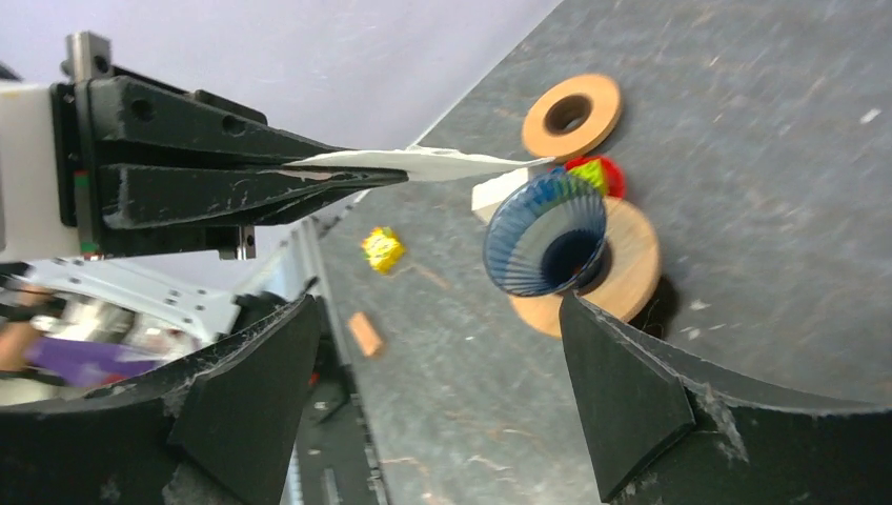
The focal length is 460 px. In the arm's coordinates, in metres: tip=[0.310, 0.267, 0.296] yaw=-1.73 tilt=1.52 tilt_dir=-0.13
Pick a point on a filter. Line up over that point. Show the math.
Filter: at (543, 244)
Spot straight below the gripper: (659, 457)
Error right in the picture ≈ -0.027 m
Error up in the picture ≈ 0.149 m
Picture right, in the arm's axes = (cos(yaw), sin(yaw)) = (cos(-1.73), sin(-1.73)) = (-0.159, -0.987)
Picture up, in the arm's axes = (-sin(yaw), cos(yaw)) = (0.987, -0.159)
Move = error right * picture right + error up * picture up = -0.027 * (-0.159, -0.987) + 0.149 * (0.987, -0.159) = (0.151, 0.003) m
New position = tip + move = (0.310, 0.267) + (0.151, 0.003) = (0.461, 0.270) m
Distance to move = sqrt(0.151^2 + 0.003^2) = 0.151 m
Lined up before moving (within 0.02 m)? 0.151 >= 0.02, so no
